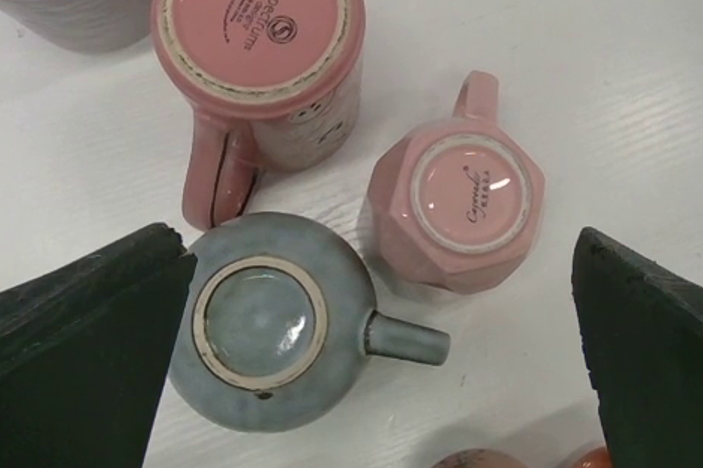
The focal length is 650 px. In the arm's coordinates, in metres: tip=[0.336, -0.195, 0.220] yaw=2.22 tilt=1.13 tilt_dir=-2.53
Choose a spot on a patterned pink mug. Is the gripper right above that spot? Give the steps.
Patterned pink mug: at (258, 15)
Going straight down, the gripper lands at: (364, 278)
Error right in the image: about -0.045 m
Error up in the image: about 0.101 m
Image right, in the arm's axes = (cos(yaw), sin(yaw)) = (cos(2.22), sin(2.22)) = (-0.605, 0.797)
Image up, in the arm's axes = (-sin(yaw), cos(yaw)) = (-0.797, -0.605)
Move = error right * image right + error up * image up = -0.045 * (-0.605, 0.797) + 0.101 * (-0.797, -0.605) = (-0.053, -0.097) m
Goal = tip + move = (0.336, -0.195) + (-0.053, -0.097) = (0.283, -0.292) m
Distance to move = sqrt((-0.053)^2 + (-0.097)^2) = 0.111 m
Lined up (within 0.02 m)? 0.111 >= 0.02, so no
